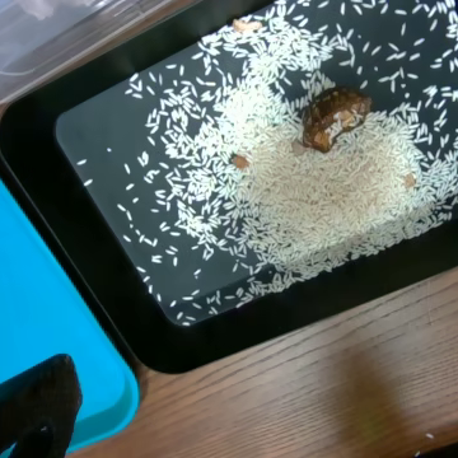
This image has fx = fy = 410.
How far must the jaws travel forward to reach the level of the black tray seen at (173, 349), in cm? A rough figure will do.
15
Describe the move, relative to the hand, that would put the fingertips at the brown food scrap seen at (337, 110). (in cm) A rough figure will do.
3 right / 4 up / 16 forward
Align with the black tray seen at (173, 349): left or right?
left
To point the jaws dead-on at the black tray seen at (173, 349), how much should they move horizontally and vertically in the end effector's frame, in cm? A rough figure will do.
7 left / 12 down
